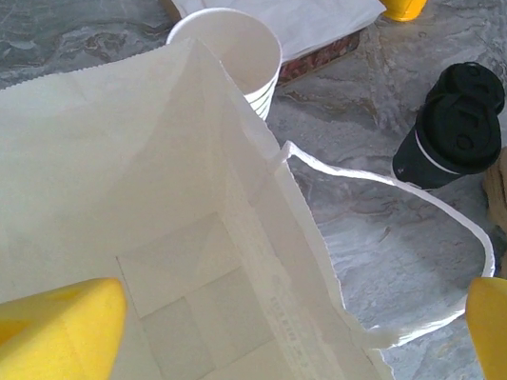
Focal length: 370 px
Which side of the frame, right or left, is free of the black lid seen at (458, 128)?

left

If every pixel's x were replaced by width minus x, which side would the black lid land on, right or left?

left

